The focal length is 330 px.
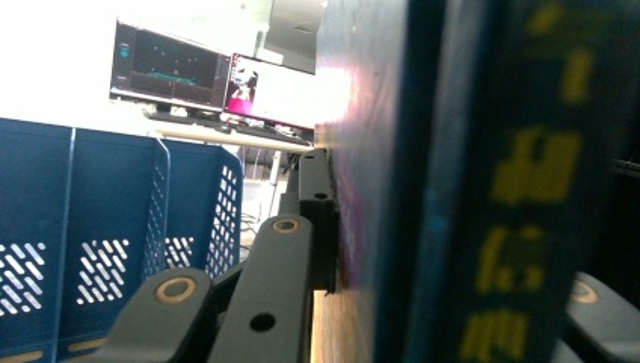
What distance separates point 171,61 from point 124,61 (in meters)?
0.225

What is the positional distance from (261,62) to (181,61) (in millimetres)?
492

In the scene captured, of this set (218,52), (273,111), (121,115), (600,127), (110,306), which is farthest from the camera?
(273,111)

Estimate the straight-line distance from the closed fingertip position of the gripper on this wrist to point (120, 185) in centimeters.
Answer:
37.2

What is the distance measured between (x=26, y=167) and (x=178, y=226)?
173mm

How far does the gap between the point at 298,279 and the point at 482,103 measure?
48 millimetres

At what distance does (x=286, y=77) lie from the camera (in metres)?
2.095

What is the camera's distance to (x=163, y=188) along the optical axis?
353 millimetres

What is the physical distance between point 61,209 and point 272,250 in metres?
0.402

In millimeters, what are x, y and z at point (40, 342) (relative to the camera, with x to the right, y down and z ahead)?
(-334, 192, 388)

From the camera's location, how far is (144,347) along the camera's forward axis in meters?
0.051

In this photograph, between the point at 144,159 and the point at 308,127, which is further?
the point at 308,127

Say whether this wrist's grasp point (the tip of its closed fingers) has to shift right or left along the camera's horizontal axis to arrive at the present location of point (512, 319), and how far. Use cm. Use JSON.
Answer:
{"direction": "right", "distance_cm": 2.2}

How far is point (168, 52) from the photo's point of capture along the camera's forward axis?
1.692 meters

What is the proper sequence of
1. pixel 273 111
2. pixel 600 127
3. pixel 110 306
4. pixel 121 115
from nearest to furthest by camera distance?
pixel 600 127
pixel 110 306
pixel 121 115
pixel 273 111

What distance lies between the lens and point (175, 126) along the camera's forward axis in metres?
1.666

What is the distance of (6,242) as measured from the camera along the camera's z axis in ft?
1.135

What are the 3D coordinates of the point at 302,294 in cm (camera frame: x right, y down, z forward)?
(-0.3, 2.2, 6.4)

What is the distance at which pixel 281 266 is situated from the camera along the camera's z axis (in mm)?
71

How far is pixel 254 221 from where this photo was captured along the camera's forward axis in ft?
8.094

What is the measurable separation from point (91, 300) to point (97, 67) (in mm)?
1486

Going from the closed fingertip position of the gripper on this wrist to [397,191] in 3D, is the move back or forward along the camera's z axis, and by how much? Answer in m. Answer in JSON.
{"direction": "back", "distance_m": 0.058}

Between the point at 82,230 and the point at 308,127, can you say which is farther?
the point at 308,127

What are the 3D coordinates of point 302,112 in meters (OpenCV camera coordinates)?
(-0.113, -0.451, 2.146)

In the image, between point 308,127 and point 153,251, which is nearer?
point 153,251

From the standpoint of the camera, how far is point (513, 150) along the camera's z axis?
0.039 m

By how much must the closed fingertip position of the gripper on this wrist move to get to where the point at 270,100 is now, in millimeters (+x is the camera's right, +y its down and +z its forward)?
(-319, -515, 1997)
